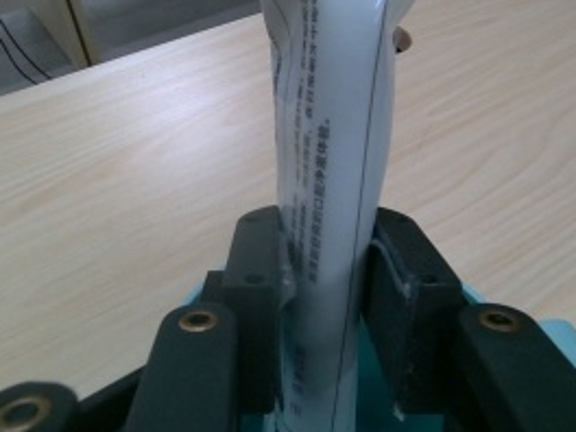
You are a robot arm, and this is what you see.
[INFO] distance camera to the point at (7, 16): 1662 mm
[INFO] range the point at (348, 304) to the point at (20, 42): 1827 mm
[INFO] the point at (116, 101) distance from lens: 322 mm
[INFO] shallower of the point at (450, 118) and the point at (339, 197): the point at (339, 197)
